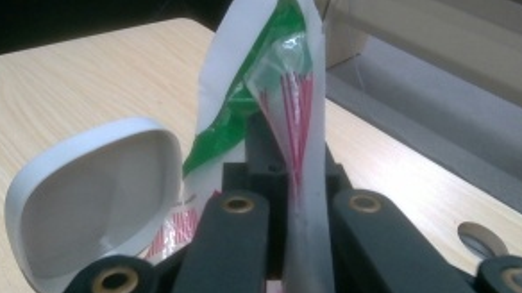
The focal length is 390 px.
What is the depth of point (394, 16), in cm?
159.8
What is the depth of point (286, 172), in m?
0.08
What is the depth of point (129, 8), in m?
1.02
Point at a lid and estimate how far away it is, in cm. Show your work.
Location: (92, 192)
Edge pixels: (11, 244), (180, 154)
Apparent size = sqrt((180 - 11)^2 + (244 - 154)^2) = 191 px
True size ≈ 7.6 cm
Depth = focal length * true size / apparent size = 390 * 7.6 / 191 = 15.5 cm
